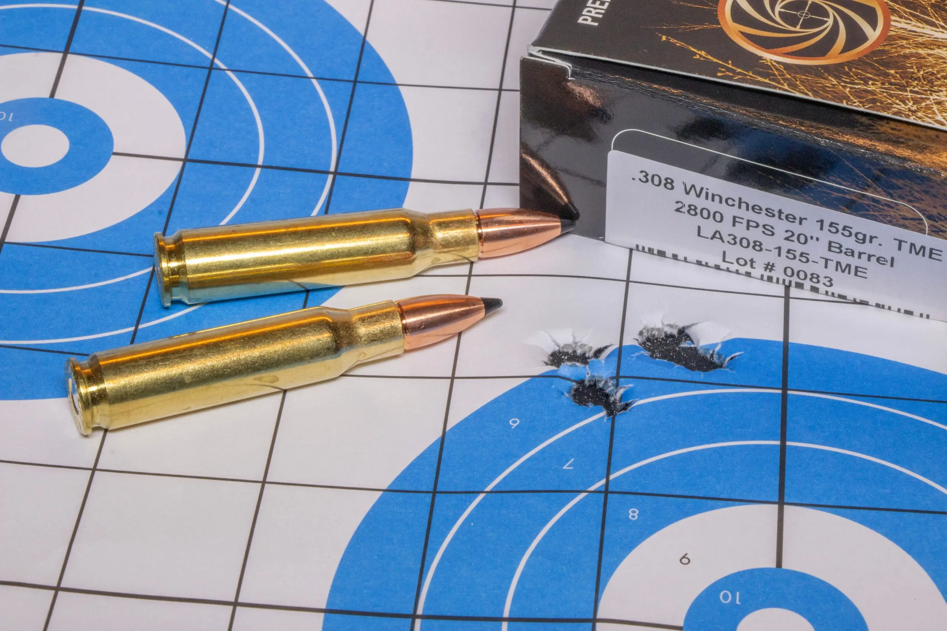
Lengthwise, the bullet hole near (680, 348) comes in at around 1.5 cm.
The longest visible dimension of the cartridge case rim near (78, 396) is 1.2 cm.
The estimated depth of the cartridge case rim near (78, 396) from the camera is 24.0 cm.
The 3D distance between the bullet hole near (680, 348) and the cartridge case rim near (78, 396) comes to 9.5 cm.
